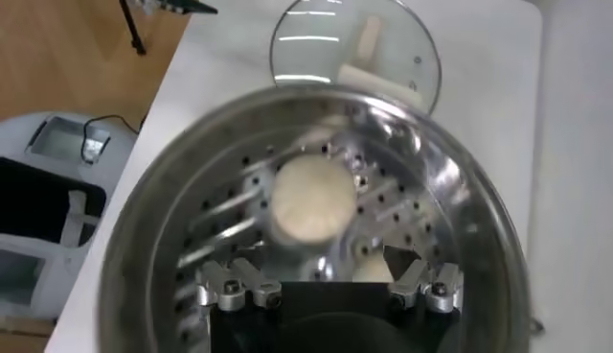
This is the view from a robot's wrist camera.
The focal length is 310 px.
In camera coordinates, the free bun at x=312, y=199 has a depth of 10.1 inches.
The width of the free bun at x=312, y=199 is 2.9 inches.
